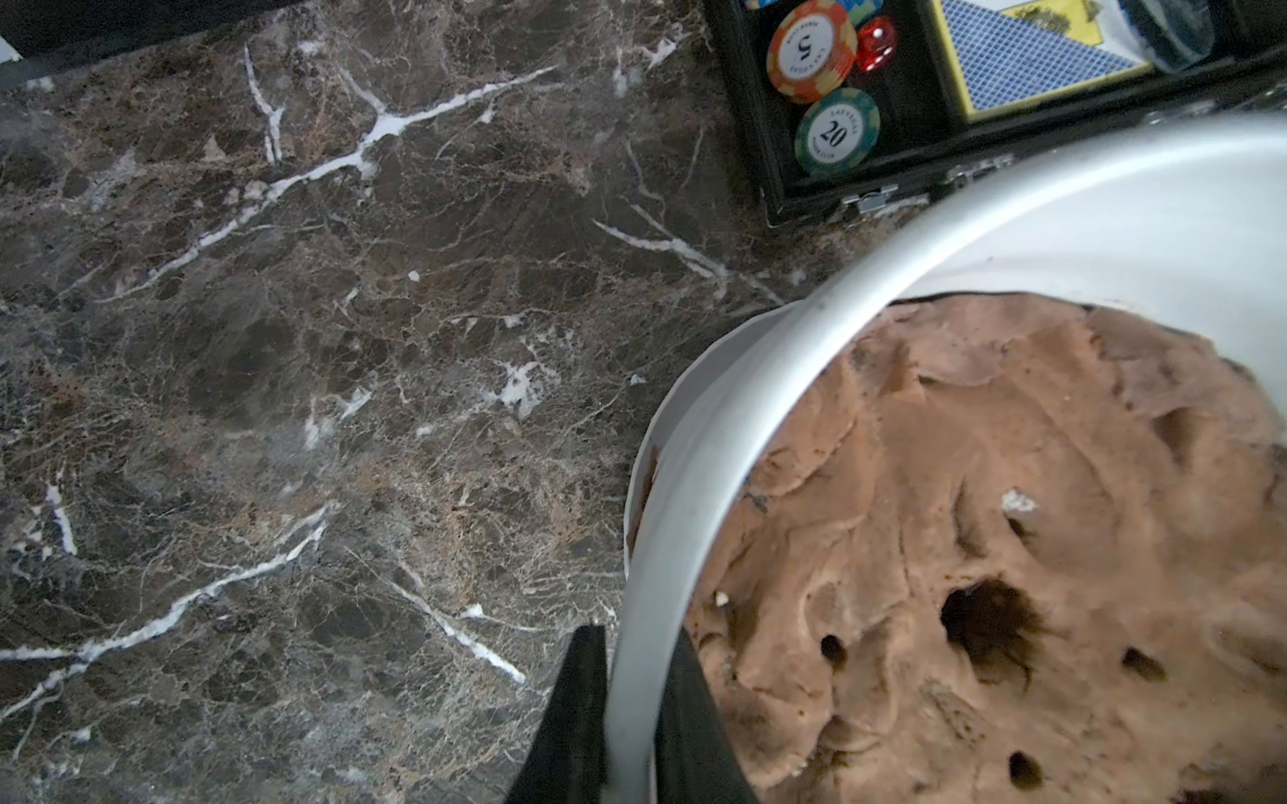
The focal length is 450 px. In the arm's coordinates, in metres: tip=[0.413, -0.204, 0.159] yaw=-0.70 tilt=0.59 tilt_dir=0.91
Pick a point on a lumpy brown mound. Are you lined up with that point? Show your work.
Lumpy brown mound: at (1106, 677)
Going straight down, the gripper lands at: (633, 644)
Offset right in the image ≈ 0.109 m
Offset up in the image ≈ -0.011 m
Image right, in the arm's axes = (cos(yaw), sin(yaw)) = (cos(-0.70), sin(-0.70)) = (0.765, -0.644)
Image up, in the arm's axes = (-sin(yaw), cos(yaw)) = (0.644, 0.765)
Move = offset right × image right + offset up × image up = 0.109 × (0.765, -0.644) + (-0.011) × (0.644, 0.765) = (0.076, -0.079) m
Target = tip + move = (0.413, -0.204) + (0.076, -0.079) = (0.489, -0.283) m
Distance to move = √(0.076² + (-0.079)²) = 0.110 m
Lined up (within 0.02 m)? 0.110 ≥ 0.02, so no
